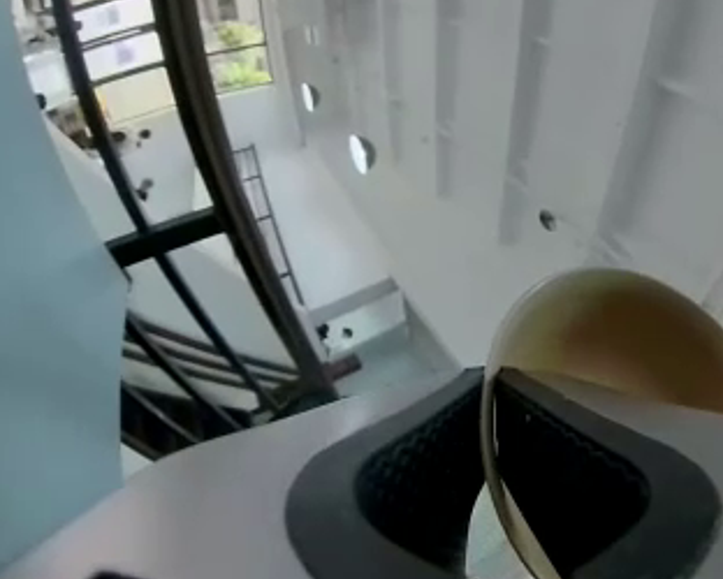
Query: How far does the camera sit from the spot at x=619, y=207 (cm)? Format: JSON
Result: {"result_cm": 248.0}
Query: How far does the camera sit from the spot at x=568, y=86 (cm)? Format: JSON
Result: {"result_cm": 246.0}
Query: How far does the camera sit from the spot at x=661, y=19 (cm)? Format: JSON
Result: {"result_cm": 127.7}
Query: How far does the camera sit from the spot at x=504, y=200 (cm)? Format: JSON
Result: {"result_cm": 408.6}
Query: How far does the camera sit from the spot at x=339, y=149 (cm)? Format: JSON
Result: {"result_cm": 652.4}
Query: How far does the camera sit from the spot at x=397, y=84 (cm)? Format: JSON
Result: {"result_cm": 500.7}
